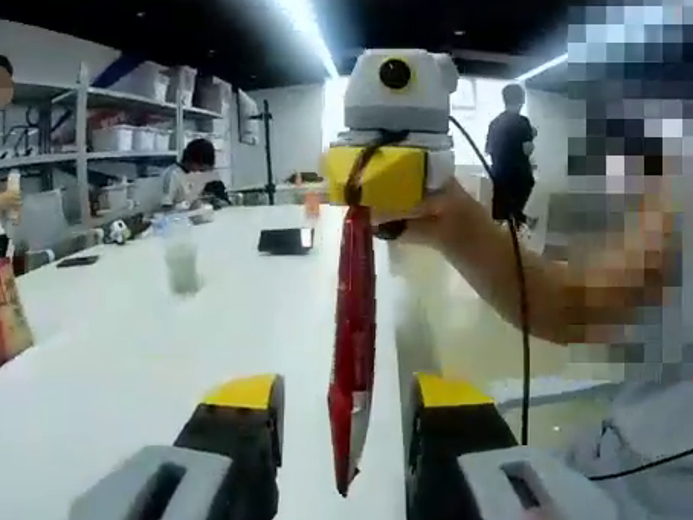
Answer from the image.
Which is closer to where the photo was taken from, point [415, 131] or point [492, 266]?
point [415, 131]
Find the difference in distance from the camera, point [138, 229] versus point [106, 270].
15.5 inches
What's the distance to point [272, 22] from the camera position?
113.3 inches
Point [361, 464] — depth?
10.0 inches
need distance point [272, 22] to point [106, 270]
136.8 inches
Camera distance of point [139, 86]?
103.9 inches
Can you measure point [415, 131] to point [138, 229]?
53.0 inches
